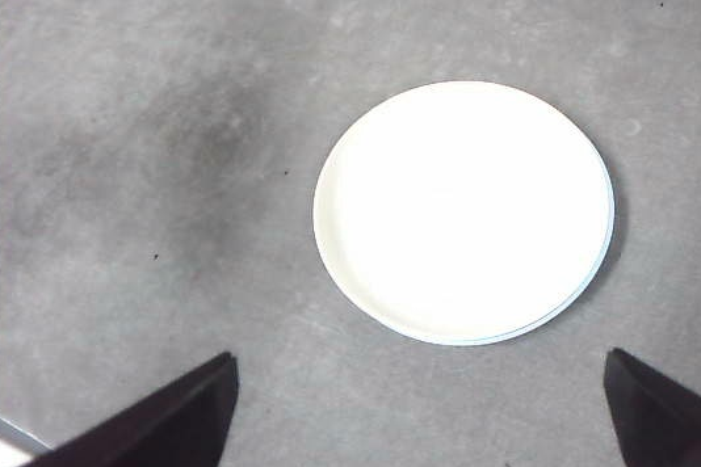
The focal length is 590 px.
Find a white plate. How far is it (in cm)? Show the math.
Location: (464, 210)
Edge pixels: (365, 311), (562, 113)
Span in the image = √((562 - 365)² + (311 - 113)²) = 279 px
Real span ≈ 20.1 cm
Depth = focal length × real span / span in the image = 590 × 20.1 / 279 = 42.5 cm
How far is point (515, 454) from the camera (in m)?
0.356
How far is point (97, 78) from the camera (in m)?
0.586
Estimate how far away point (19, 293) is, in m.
0.484
